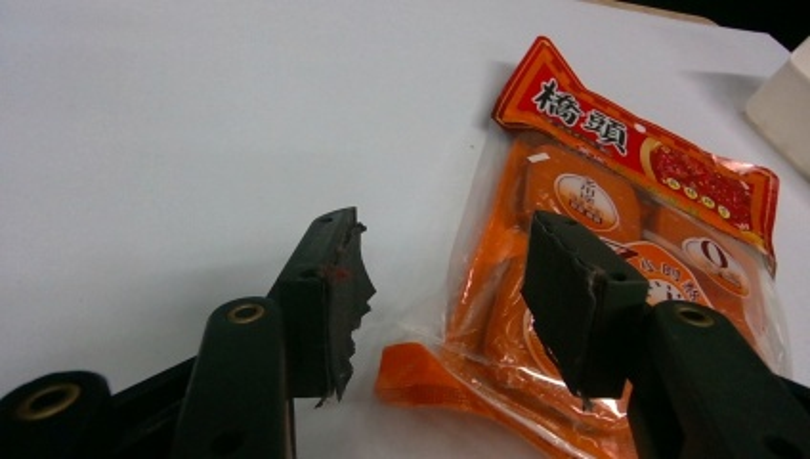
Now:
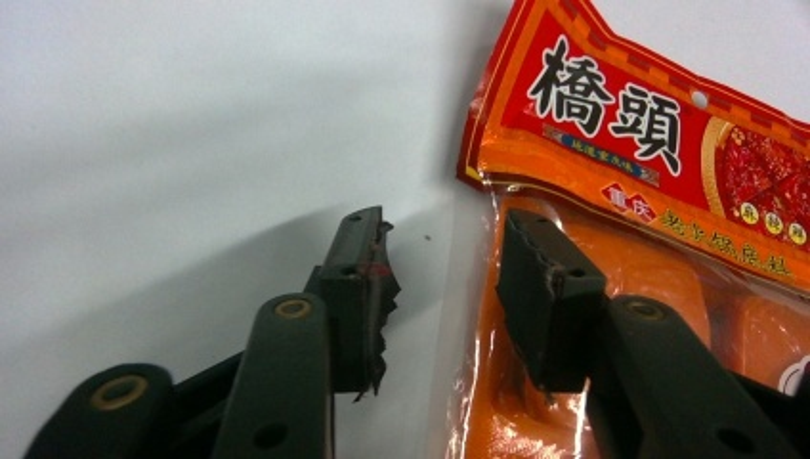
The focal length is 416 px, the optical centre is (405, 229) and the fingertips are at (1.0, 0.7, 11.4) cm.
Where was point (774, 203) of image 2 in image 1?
[691, 184]
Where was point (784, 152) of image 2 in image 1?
[697, 163]
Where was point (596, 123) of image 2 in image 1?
[573, 121]
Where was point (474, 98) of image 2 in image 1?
[501, 92]
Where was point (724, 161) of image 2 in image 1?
[657, 157]
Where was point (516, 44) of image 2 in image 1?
[526, 75]
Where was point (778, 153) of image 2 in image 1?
[693, 163]
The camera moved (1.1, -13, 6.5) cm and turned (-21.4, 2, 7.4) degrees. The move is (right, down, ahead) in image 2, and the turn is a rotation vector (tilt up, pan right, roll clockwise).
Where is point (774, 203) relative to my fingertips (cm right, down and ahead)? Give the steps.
Match in image 1: (691, 184)
Lens distortion: small
Corrected for the turn = (691, 184) rotated by (21.4, -2, -7.4) degrees = (688, -27)
Shift in y = -27 - 203 = -230 px
Pixels from centre = -27 - 229 = -256 px
Depth = (focal length * move down - pixels from centre * move ahead) / shift = (416 * (-13) - (-256) * 6.5) / (-230) = (-5408 - (-1664)) / (-230) = -3744 / (-230) = 16.3 cm
Right of the camera = (x - centre x) * depth / focal length = (774 - 405) * 16.3 / 416 = 14.5 cm
Down from the camera = (y - centre y) * depth / focal length = (203 - 229) * 16.3 / 416 = -1.0 cm
From the fingertips = (right, down, depth) - fingertips = (14.5, -1.0, 16.3) - (1.0, 0.7, 11.4) = (13.5, -1.7, 4.9) cm
Would the fingertips close on that exact spot? no
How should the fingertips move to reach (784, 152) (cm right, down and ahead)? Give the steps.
Match in image 1: (697, 163)
Lens distortion: small
Corrected for the turn = (697, 163) rotated by (21.4, -2, -7.4) degrees = (698, -55)
Shift in y = -55 - 152 = -207 px
Pixels from centre = -55 - 229 = -284 px
Depth = (focal length * move down - pixels from centre * move ahead) / shift = (416 * (-13) - (-284) * 6.5) / (-207) = (-5408 - (-1846)) / (-207) = -3562 / (-207) = 17.2 cm
Right of the camera ~ 15.8 cm
Down from the camera ~ -3.3 cm
From the fingertips = (right, down, depth) - fingertips = (15.8, -3.3, 17.2) - (1.0, 0.7, 11.4) = (14.8, -4.0, 5.8) cm
Would the fingertips close on that exact spot? no
